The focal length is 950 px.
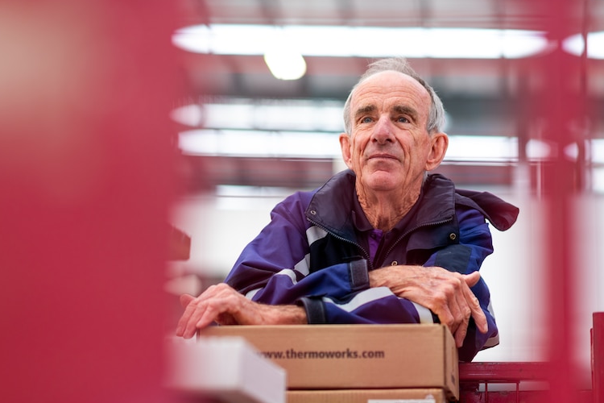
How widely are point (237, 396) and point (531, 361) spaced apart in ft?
4.66

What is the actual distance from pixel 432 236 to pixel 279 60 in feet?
24.6

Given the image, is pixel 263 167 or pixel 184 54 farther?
pixel 263 167

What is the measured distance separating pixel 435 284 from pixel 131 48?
1.66m

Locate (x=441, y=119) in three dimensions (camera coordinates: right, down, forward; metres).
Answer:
(0.49, -0.29, 3.34)

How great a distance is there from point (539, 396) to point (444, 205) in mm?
671

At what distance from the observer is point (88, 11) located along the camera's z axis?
752 mm

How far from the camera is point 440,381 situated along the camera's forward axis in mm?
1924

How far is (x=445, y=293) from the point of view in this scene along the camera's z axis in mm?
2300

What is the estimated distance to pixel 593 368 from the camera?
88.1 inches

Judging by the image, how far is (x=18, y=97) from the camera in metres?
0.69

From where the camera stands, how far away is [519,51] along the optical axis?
9546 mm

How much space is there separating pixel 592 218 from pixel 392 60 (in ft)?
6.64

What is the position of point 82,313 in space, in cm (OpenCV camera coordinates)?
(-16, 8, 69)

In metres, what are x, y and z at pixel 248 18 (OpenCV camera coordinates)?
(-0.53, -1.79, 9.35)

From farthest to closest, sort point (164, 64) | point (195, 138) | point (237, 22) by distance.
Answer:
point (237, 22), point (195, 138), point (164, 64)

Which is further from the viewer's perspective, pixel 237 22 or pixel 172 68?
pixel 237 22

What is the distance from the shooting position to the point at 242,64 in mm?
10224

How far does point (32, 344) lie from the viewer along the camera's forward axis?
0.68m

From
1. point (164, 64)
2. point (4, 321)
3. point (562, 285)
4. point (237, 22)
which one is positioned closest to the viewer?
point (4, 321)

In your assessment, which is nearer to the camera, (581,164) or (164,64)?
(164,64)

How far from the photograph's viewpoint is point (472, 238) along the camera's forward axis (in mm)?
2730

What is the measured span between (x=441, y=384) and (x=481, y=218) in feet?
3.12
